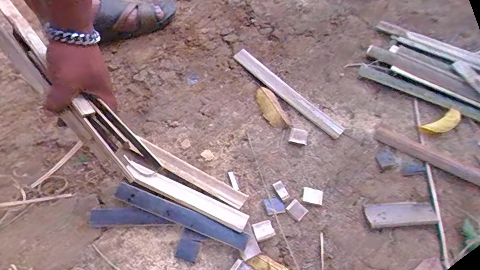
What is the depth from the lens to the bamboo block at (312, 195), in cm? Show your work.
Edge pixels: (302, 194), (323, 198)
Physical span across the view ≈ 3.3 cm
Apparent span = √((323 - 302)² + (198 - 194)²) = 21 px
Focal length ≈ 320 px
Depth = focal length × physical span / apparent span = 320 × 3.3 / 21 = 50.3 cm
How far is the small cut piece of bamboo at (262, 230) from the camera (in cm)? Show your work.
Edge pixels: (254, 235), (274, 228)
Physical span across the view ≈ 3.0 cm
Apparent span = √((274 - 254)² + (235 - 228)²) = 21 px
Depth = focal length × physical span / apparent span = 320 × 3.0 / 21 = 45.7 cm
